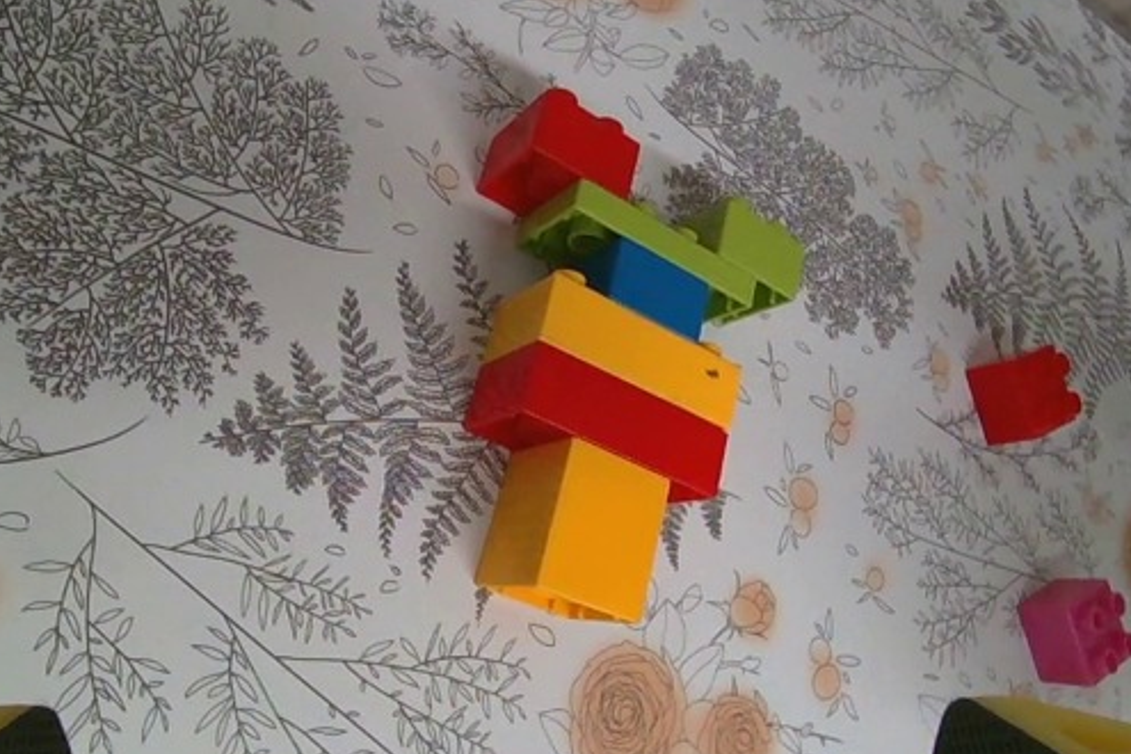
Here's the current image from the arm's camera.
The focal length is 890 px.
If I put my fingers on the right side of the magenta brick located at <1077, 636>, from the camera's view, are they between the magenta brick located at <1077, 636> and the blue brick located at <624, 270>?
no
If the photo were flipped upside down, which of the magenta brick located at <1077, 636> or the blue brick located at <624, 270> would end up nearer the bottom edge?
the blue brick
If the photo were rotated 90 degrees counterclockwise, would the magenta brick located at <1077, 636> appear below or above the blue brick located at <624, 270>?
above
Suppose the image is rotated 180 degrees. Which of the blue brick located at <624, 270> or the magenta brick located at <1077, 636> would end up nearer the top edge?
the magenta brick
